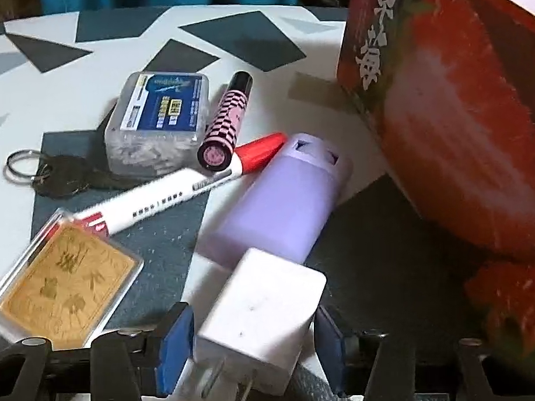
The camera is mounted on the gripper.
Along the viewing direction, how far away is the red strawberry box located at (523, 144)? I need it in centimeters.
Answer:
14.3 centimeters
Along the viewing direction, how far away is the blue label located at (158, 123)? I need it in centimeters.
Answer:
22.2 centimeters
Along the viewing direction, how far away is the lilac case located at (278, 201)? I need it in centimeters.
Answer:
19.5 centimeters
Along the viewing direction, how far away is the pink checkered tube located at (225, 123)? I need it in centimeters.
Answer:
22.2 centimeters
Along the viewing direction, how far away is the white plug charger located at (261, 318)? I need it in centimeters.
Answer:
14.0 centimeters
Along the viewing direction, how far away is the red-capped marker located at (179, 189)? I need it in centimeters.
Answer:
20.8 centimeters
